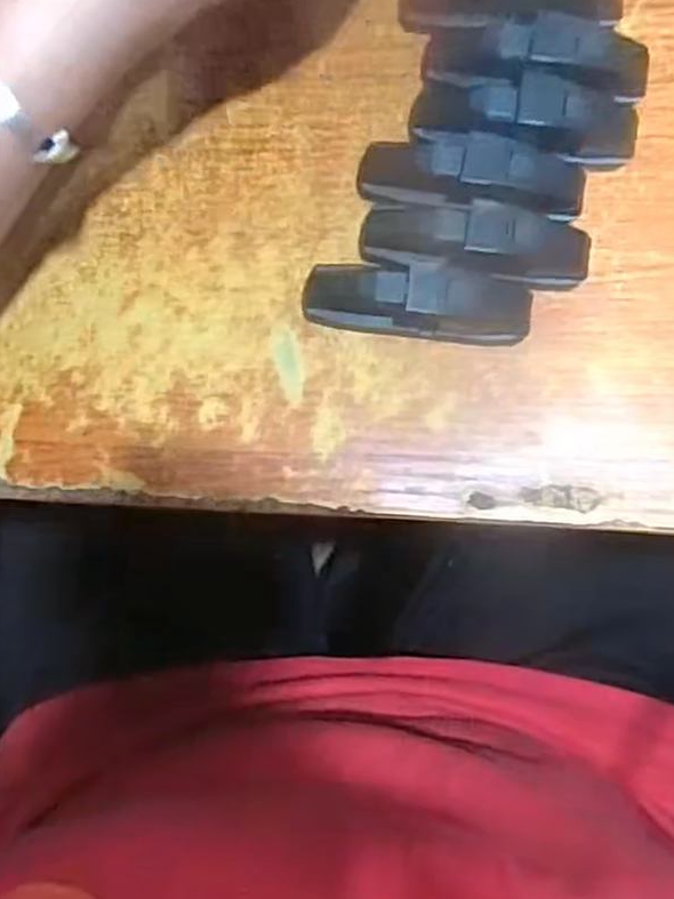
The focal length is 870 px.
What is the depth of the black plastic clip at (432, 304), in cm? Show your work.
Opposite edges: (304, 288), (531, 313)
Actual span ≈ 7.6 cm
Span in the image = √((531 − 304)² + (313 − 288)²) = 228 px
Depth = focal length × actual span / span in the image = 870 × 7.6 / 228 = 29.0 cm
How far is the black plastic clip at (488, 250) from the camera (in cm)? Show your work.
Opposite edges: (362, 223), (589, 259)
Actual span ≈ 7.7 cm
Span in the image = √((589 − 362)² + (259 − 223)²) = 230 px
Depth = focal length × actual span / span in the image = 870 × 7.7 / 230 = 29.1 cm
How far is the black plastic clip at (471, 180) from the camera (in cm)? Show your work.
Opposite edges: (360, 161), (584, 184)
Actual span ≈ 7.6 cm
Span in the image = √((584 − 360)² + (184 − 161)²) = 225 px
Depth = focal length × actual span / span in the image = 870 × 7.6 / 225 = 29.4 cm
